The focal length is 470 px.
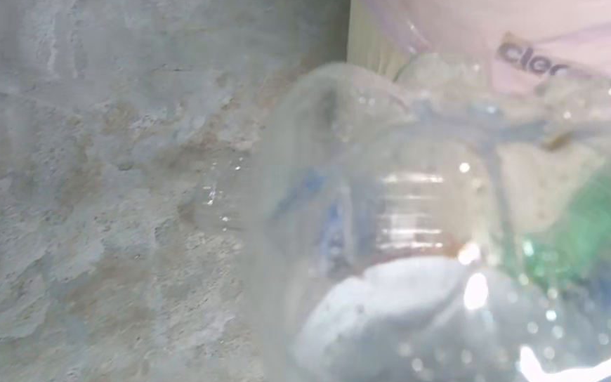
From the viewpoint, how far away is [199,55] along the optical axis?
0.496 meters

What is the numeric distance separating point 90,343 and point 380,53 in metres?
0.270

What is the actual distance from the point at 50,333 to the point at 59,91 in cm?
19.5

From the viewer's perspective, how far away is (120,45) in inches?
19.53

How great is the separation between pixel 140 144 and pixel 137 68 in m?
0.078

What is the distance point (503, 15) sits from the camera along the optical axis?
193mm

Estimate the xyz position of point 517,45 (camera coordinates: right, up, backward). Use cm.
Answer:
(9.9, 6.4, -20.3)

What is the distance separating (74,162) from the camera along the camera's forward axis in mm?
440

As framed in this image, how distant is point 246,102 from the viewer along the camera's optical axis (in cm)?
47.4

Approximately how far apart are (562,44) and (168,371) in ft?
1.058

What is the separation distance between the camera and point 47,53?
19.22 inches

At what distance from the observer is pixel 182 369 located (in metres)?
0.369

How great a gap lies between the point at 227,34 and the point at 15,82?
174 millimetres

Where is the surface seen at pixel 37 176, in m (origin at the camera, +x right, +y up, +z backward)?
(-0.195, 0.012, -0.433)

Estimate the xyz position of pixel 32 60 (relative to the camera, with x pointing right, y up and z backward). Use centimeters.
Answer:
(-22.3, 10.7, -48.3)

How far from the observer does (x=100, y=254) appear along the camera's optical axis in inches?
15.98

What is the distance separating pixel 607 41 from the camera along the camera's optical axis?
0.178 meters
